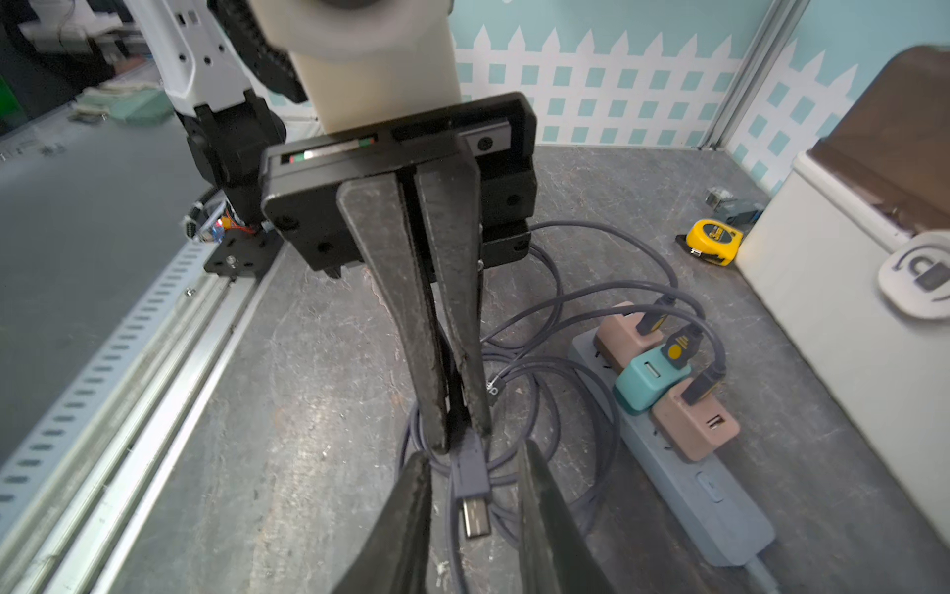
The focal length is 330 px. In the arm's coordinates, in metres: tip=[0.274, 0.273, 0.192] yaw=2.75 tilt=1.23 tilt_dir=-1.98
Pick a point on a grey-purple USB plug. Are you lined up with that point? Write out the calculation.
Grey-purple USB plug: pixel (470, 483)
Going straight down, the gripper lands at: (470, 477)
Offset right in the image ≈ -0.001 m
Offset up in the image ≈ -0.004 m
Image right, in the arm's axes = (cos(yaw), sin(yaw)) = (cos(2.75), sin(2.75)) = (-0.924, 0.382)
Image up, in the arm's axes = (-sin(yaw), cos(yaw)) = (-0.382, -0.924)
Move = offset right × image right + offset up × image up = -0.001 × (-0.924, 0.382) + (-0.004) × (-0.382, -0.924) = (0.002, 0.003) m
Target = tip + move = (0.274, 0.273) + (0.002, 0.003) = (0.276, 0.276) m
Distance to move = √(0.002² + 0.003²) = 0.004 m
Lined up (within 0.02 m)? 0.004 < 0.02, so yes
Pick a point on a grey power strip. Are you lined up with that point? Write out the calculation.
Grey power strip: pixel (683, 493)
Going straight down, the gripper lands at: (470, 477)
Offset right in the image ≈ 0.156 m
Offset up in the image ≈ 0.035 m (measured in the arm's xy plane; from this camera angle, the point appears below the landing spot)
Image right, in the arm's axes = (cos(yaw), sin(yaw)) = (cos(2.75), sin(2.75)) = (-0.924, 0.382)
Image up, in the arm's axes = (-sin(yaw), cos(yaw)) = (-0.382, -0.924)
Move = offset right × image right + offset up × image up = 0.156 × (-0.924, 0.382) + 0.035 × (-0.382, -0.924) = (-0.158, 0.027) m
Target = tip + move = (0.274, 0.273) + (-0.158, 0.027) = (0.116, 0.300) m
Distance to move = √((-0.158)² + 0.027²) = 0.160 m
Lined up (within 0.02 m)? 0.160 ≥ 0.02, so no
